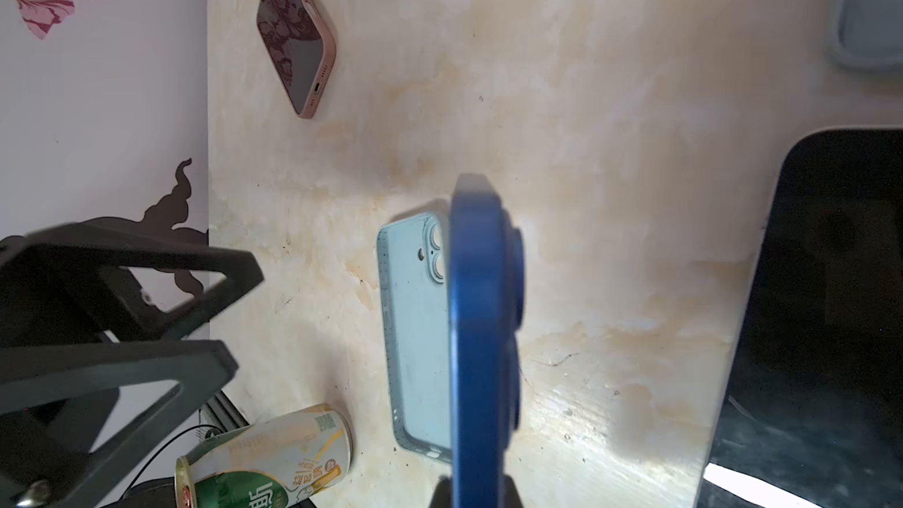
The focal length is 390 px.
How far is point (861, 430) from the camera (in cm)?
11.9
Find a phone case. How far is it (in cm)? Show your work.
Location: (411, 245)
Opposite edges: (411, 217), (416, 452)
Size in the image = √((416 - 411)² + (452 - 217)²) = 235 px
True size ≈ 15.7 cm
Distance from the camera = focal length × true size / size in the image = 390 × 15.7 / 235 = 26.1 cm
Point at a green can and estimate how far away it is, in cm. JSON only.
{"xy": [265, 465], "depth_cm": 28.4}
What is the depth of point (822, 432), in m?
0.125
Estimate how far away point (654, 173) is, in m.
0.161
